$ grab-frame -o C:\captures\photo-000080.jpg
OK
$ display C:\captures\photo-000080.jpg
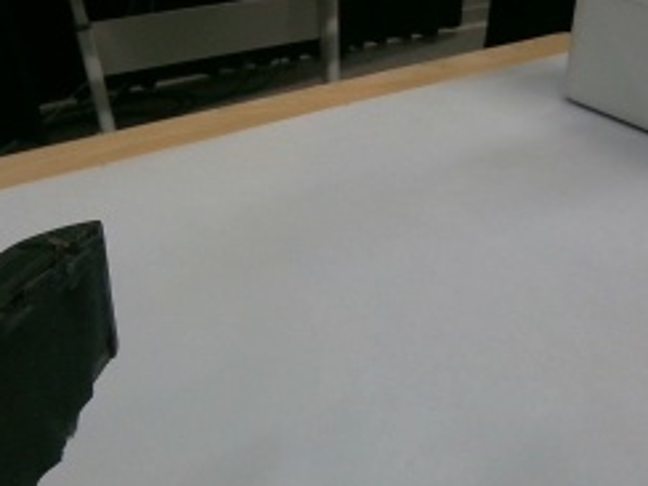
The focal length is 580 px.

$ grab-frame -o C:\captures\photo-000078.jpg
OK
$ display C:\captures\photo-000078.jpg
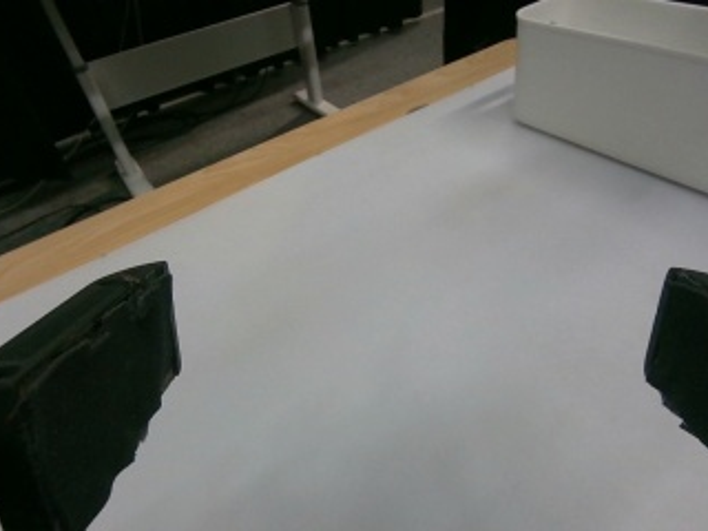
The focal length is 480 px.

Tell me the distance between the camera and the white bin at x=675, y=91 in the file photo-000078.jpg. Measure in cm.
Roughly 31.8 cm

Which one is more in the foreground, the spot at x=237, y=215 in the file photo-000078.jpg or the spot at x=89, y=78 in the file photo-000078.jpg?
The spot at x=237, y=215 in the file photo-000078.jpg

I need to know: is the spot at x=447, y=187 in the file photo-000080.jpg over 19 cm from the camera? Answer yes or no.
Yes

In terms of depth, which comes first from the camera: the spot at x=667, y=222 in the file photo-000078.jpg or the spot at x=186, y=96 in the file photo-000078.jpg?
The spot at x=667, y=222 in the file photo-000078.jpg

